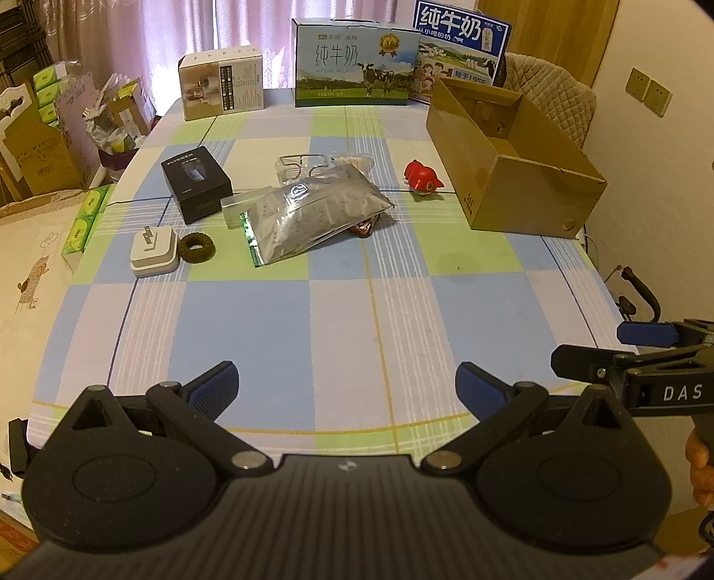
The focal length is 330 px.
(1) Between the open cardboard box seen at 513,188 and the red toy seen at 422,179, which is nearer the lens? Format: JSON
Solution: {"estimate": "open cardboard box"}
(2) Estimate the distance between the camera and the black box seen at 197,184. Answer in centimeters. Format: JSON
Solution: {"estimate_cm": 41.4}
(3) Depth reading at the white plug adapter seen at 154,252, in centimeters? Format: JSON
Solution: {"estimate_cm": 35.2}
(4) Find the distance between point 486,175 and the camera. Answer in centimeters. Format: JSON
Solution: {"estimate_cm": 40.2}
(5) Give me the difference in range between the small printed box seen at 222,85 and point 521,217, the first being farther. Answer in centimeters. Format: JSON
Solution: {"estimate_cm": 13.9}
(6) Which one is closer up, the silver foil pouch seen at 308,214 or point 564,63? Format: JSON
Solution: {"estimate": "silver foil pouch seen at 308,214"}
